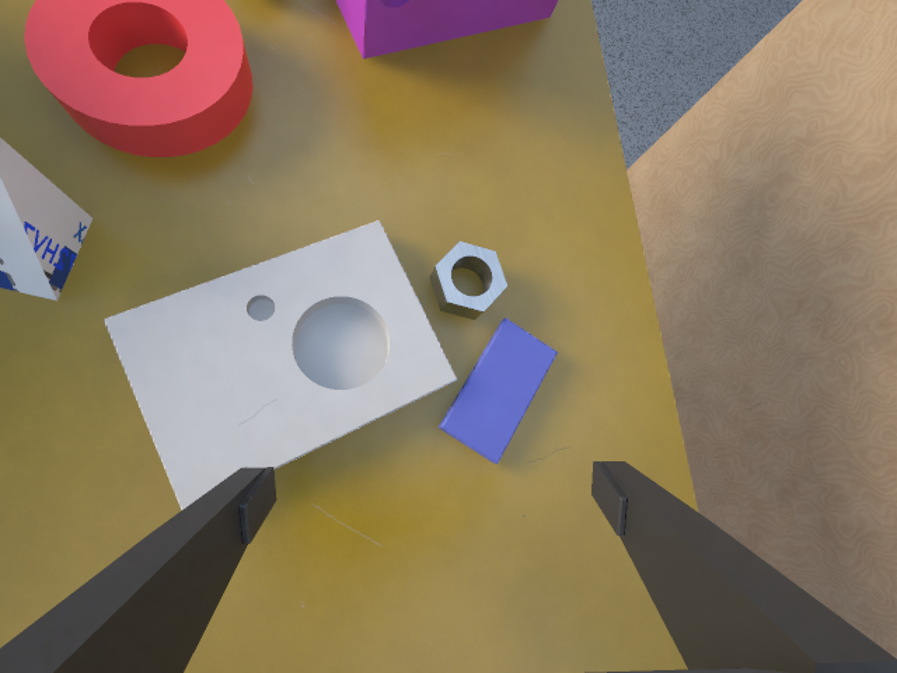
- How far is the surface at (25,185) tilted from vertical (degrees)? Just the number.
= 0
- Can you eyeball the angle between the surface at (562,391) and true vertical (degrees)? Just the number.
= 90
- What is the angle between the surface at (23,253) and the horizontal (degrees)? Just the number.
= 61
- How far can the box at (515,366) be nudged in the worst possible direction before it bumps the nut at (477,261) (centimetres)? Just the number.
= 0.8
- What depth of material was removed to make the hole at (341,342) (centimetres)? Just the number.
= 1.0
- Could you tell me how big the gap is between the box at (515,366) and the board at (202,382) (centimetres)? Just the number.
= 0.4
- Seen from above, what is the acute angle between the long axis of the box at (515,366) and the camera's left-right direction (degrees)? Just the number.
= 59
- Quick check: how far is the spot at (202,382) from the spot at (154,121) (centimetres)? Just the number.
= 9.3
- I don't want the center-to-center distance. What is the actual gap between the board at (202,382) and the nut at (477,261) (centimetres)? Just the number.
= 0.9
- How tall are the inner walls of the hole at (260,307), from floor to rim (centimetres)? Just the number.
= 0.5
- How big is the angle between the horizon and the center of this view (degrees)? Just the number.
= 73
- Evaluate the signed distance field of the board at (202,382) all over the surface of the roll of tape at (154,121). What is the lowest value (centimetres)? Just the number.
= 5.6
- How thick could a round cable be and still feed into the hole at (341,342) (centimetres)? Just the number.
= 3.4
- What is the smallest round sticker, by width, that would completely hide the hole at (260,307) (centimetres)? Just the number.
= 0.9
